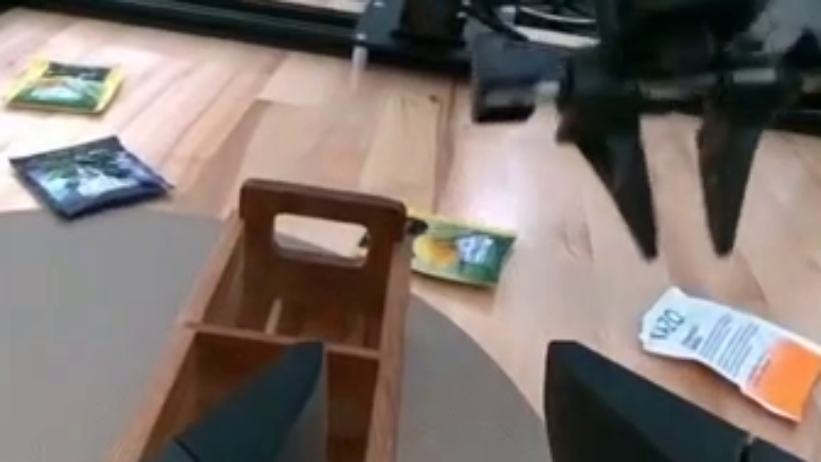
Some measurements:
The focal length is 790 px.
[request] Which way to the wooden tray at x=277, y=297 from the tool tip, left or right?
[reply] left
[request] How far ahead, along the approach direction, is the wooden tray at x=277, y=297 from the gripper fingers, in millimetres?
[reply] about 223 mm
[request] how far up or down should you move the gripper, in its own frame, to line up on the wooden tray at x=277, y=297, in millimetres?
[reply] 85 mm down
